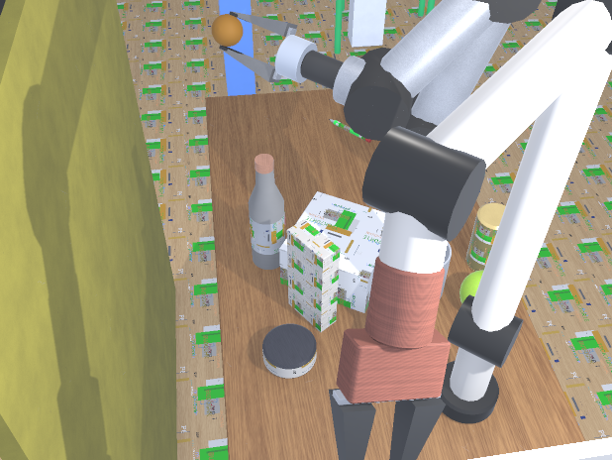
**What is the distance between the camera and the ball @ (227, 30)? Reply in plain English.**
The picture puts the ball @ (227, 30) at a depth of 1.209 m.

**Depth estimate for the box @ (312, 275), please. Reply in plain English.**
The camera depth at the box @ (312, 275) is 1.056 m.

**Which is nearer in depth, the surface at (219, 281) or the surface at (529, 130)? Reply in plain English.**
Of the surface at (529, 130) and the surface at (219, 281), the one nearer the lens is the surface at (219, 281).

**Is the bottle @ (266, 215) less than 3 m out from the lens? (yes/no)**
Yes.

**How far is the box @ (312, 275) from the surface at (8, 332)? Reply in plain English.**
As the crow flies, the box @ (312, 275) to the surface at (8, 332) is 0.533 m.

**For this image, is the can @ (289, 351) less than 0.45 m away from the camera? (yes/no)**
No.

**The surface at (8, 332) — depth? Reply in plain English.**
Seen from the camera, the surface at (8, 332) lies at a depth of 0.591 m.

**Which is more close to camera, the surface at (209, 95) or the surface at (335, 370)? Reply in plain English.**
Of the surface at (209, 95) and the surface at (335, 370), the lower depth value goes to the surface at (335, 370).

